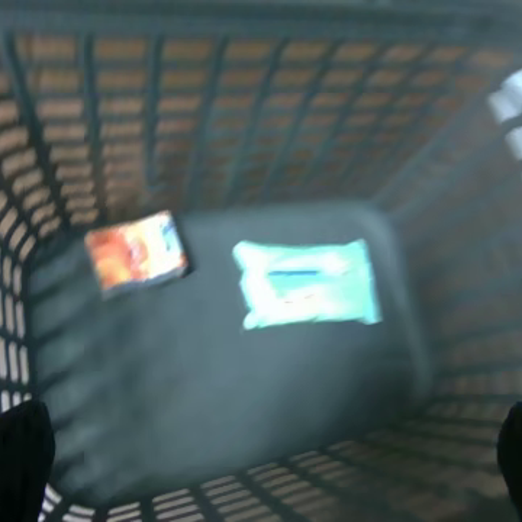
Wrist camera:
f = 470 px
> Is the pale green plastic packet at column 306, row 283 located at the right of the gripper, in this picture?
Yes
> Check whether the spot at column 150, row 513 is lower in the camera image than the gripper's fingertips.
Yes
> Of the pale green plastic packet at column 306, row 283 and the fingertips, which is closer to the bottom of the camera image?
The fingertips
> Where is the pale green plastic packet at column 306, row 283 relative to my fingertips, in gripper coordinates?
Right: 3.1 cm, down: 14.0 cm, forward: 31.6 cm
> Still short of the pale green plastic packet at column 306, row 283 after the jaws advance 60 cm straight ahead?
No
